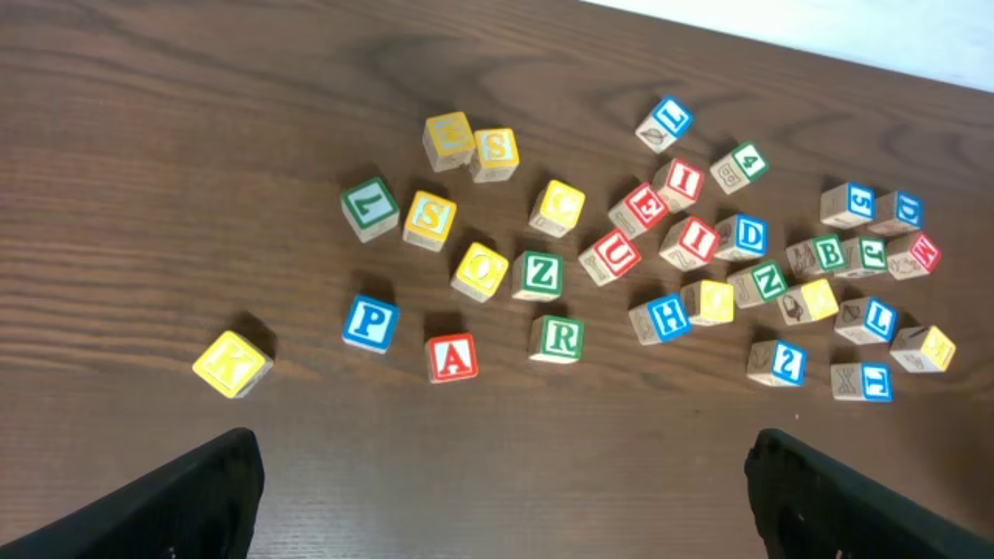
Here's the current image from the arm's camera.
how far the yellow cube at <432, 210> from gripper fingers
Tell me briefly.
Looks like 276 mm.
Measure how far the blue-lettered cube at <375, 315> is from the gripper's fingertips. Tell me briefly.
About 248 mm.
